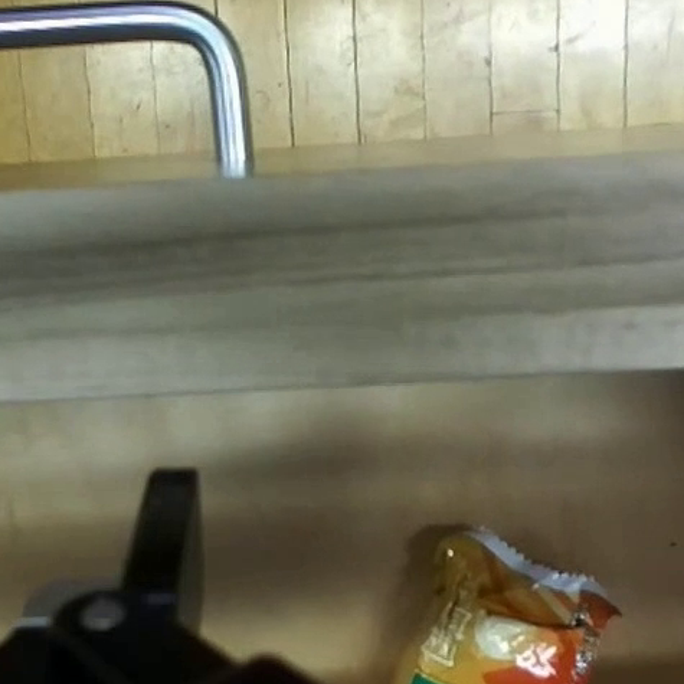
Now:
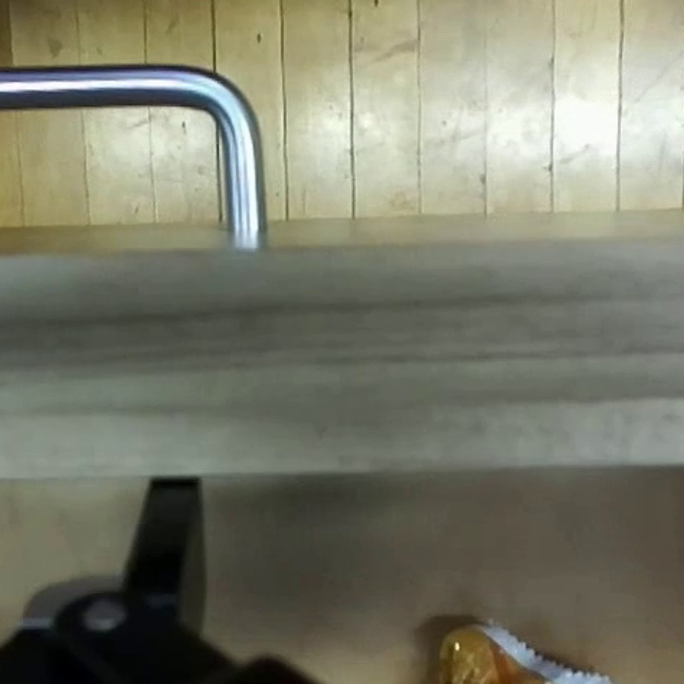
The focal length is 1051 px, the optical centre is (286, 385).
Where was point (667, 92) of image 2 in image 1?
out of view
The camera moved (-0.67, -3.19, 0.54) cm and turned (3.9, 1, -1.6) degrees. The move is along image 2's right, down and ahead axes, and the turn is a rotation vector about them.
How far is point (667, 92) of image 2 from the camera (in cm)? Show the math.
Match in image 1: out of view, so can't triangulate
Depth by eye ≈ 92.3 cm
